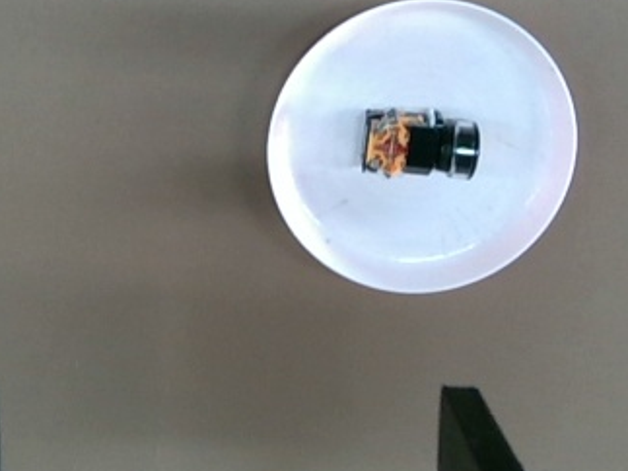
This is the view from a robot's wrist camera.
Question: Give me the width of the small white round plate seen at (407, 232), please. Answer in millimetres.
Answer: 185 millimetres.

